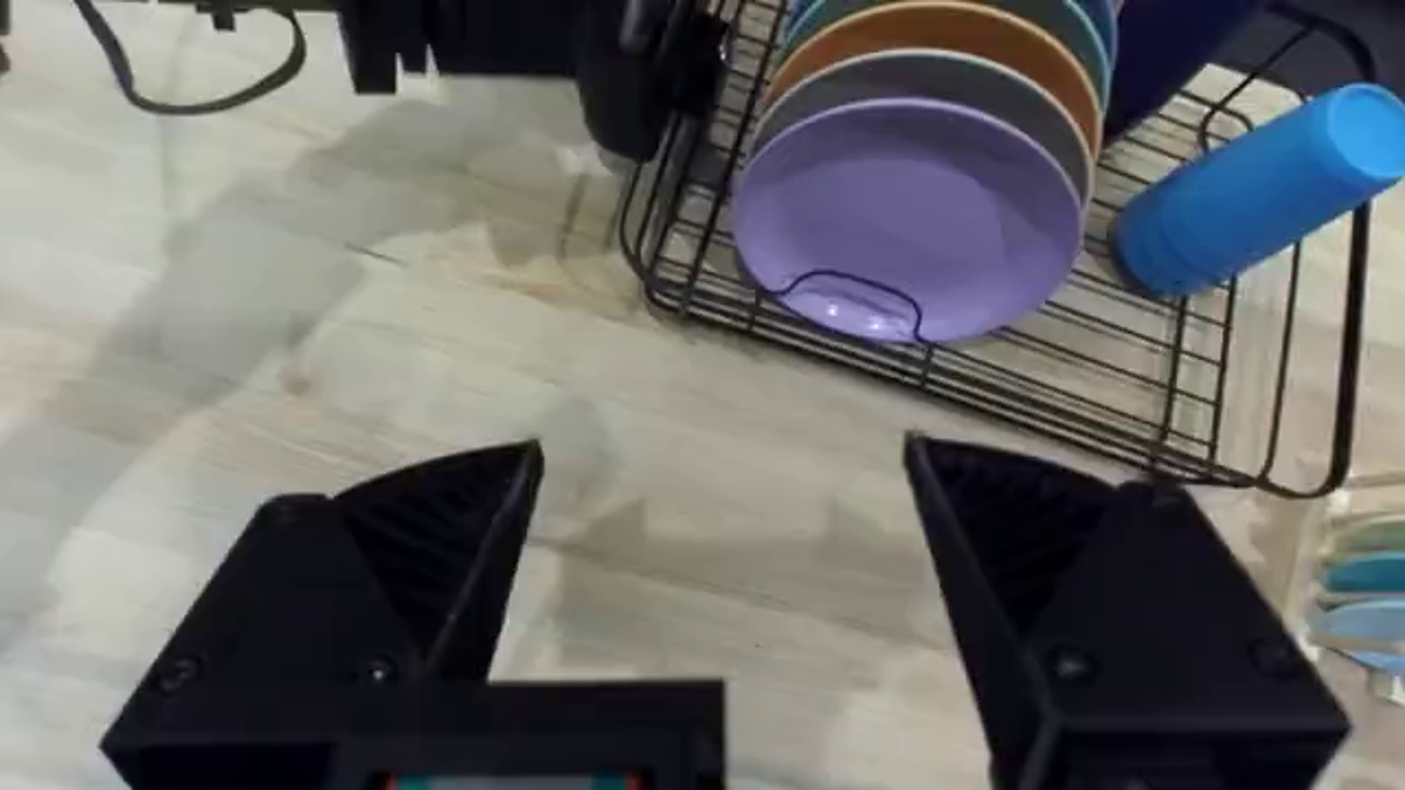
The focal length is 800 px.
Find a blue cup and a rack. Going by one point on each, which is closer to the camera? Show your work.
Blue cup: pixel (1261, 187), depth ≈ 42.1 cm
Rack: pixel (1032, 376), depth ≈ 50.9 cm
Compare the depths: 42.1 < 50.9
Closer to the camera: blue cup
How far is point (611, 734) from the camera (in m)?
0.101
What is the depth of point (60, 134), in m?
0.449
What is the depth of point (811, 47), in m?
0.389
